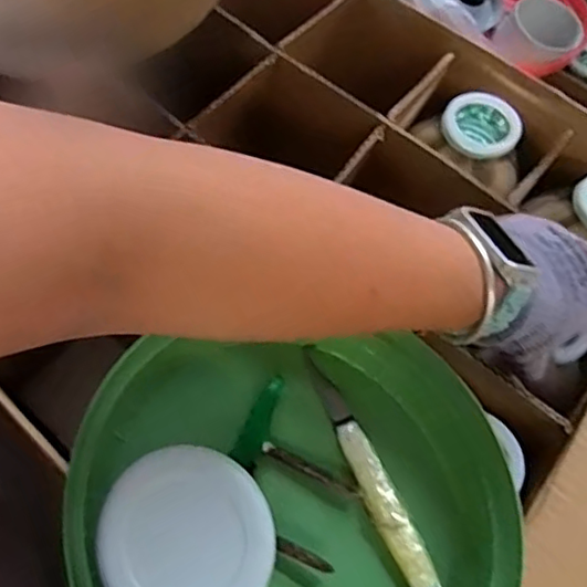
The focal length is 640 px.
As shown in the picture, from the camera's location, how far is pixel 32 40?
410mm

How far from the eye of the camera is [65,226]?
7.46 inches

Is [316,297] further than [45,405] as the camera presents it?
No

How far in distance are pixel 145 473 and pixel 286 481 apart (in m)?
0.101

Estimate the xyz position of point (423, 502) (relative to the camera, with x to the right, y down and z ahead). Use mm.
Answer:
(68, 115, 396)

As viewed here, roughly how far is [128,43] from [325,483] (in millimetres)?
332

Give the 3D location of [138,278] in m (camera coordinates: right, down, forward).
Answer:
(-0.056, -0.006, 0.217)

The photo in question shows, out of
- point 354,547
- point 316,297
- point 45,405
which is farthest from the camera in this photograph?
point 45,405

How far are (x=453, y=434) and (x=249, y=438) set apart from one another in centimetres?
11.6

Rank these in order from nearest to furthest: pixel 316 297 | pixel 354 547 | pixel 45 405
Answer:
pixel 316 297
pixel 354 547
pixel 45 405

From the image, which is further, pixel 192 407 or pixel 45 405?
pixel 45 405

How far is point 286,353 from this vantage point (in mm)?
419

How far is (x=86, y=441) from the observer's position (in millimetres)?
338

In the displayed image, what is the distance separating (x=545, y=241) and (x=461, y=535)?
17.2 cm

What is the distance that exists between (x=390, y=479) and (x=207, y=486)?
0.433ft

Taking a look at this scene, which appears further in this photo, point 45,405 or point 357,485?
point 45,405

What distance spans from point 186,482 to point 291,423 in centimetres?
10.0

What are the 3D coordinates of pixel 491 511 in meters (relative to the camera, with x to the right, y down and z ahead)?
(0.098, 0.111, 0.375)

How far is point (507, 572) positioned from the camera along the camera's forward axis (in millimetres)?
360

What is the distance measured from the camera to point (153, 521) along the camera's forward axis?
0.310 metres

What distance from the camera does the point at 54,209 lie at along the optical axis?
185 mm

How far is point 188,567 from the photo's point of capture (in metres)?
0.308

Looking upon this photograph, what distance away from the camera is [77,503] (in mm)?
333
